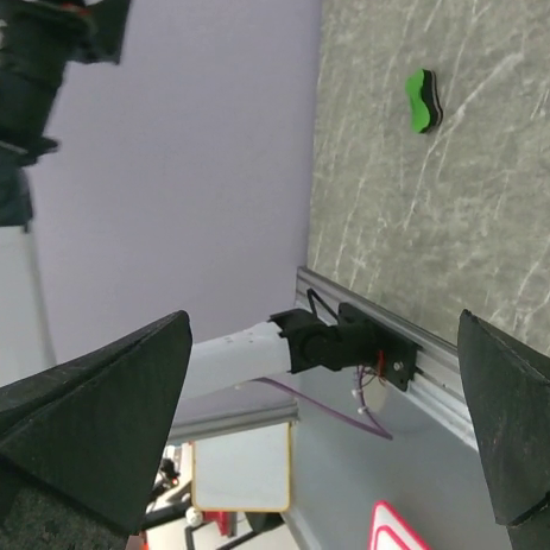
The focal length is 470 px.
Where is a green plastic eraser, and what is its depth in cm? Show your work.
Position in the image: (422, 83)
Opposite edges: (418, 69), (429, 131)
Span in the image = √((429 - 418)² + (131 - 69)²) = 63 px
Real span ≈ 7.5 cm
Depth = focal length × real span / span in the image = 470 × 7.5 / 63 = 56.0 cm
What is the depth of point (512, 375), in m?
0.099
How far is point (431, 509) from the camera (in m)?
0.581
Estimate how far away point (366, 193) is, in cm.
70.3
